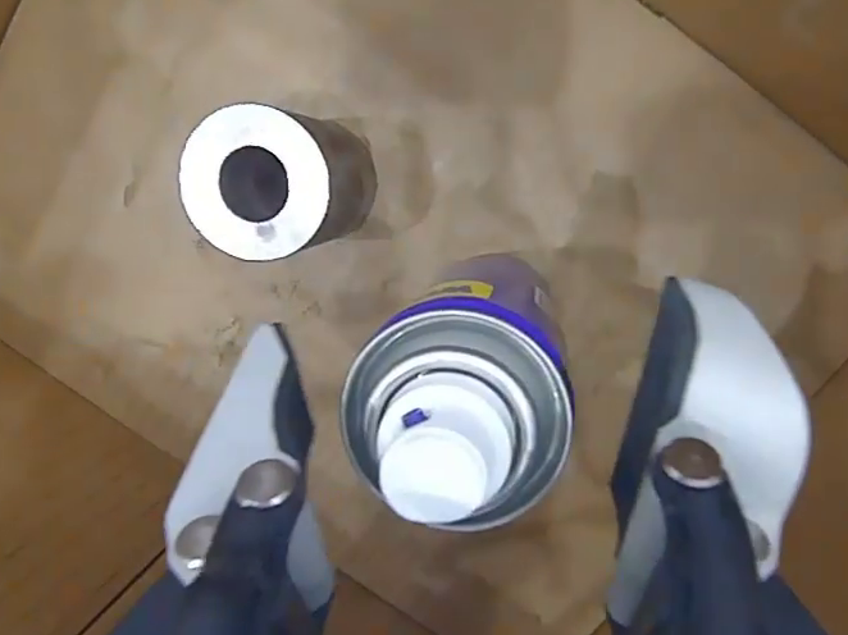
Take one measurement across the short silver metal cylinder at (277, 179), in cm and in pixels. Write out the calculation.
Physical size ~ 3.7 cm
Endpoints: (277, 109), (277, 257)
Size in pixels = 257 - 109 = 148 px
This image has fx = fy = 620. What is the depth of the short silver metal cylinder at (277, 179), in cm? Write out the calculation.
Depth = focal length * physical size / size in pixels = 620 * 3.7 / 148 = 15.5 cm
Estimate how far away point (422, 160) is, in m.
0.206
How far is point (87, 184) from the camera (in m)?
0.212
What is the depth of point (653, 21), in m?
0.195
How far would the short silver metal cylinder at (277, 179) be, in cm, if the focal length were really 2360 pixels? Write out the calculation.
Depth = focal length * physical size / size in pixels = 2360 * 3.7 / 148 = 59.0 cm
